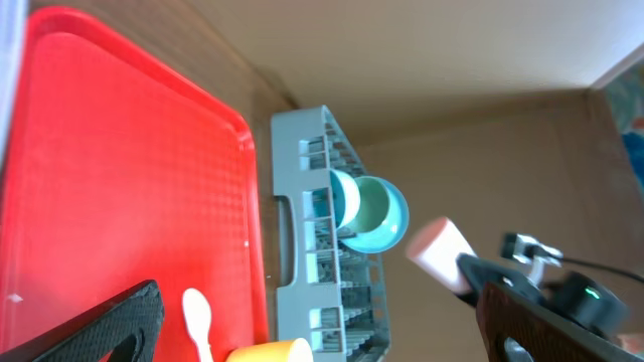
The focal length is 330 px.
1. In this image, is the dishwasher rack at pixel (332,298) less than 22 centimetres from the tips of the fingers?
no
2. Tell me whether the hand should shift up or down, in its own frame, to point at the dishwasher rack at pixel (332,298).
down
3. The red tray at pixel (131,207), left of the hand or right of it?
left
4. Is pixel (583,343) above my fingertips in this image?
no
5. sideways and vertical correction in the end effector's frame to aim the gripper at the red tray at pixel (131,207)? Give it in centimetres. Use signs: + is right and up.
[-16.5, -7.2]
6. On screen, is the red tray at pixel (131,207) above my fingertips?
yes
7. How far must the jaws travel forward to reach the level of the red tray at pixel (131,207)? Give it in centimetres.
17.1
